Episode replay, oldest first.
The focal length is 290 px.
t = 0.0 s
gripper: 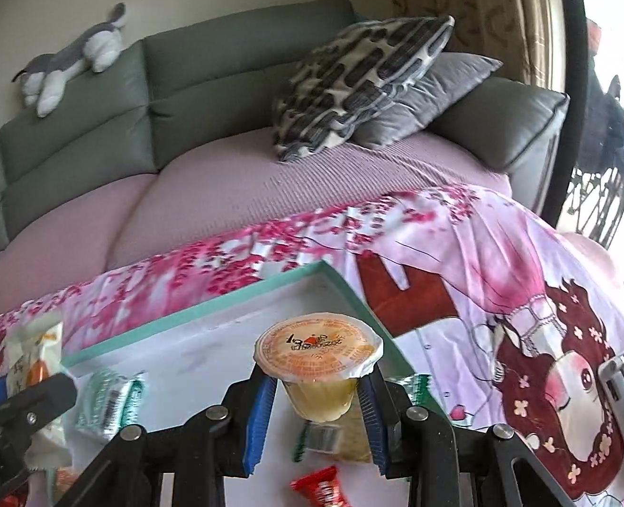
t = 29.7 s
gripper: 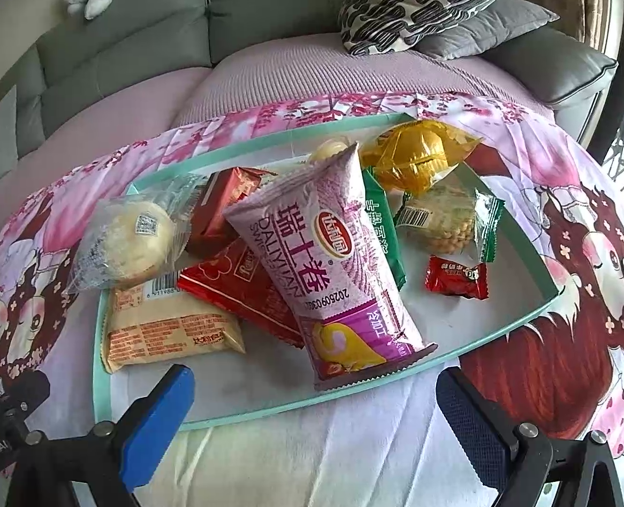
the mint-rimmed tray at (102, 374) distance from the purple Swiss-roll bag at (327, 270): 0.16 m
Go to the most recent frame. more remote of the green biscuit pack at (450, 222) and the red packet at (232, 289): The green biscuit pack
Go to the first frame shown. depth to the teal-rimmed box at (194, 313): 0.23 m
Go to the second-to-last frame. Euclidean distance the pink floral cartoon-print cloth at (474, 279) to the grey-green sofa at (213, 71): 0.95 m
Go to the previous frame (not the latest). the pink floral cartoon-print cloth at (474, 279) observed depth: 0.25 m
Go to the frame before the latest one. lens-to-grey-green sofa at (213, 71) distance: 0.79 m
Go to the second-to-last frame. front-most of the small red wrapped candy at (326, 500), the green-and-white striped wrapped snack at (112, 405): The small red wrapped candy
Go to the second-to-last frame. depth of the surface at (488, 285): 0.24 m
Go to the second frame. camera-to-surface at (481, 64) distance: 0.45 m
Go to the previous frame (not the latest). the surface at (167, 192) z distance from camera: 0.53 m
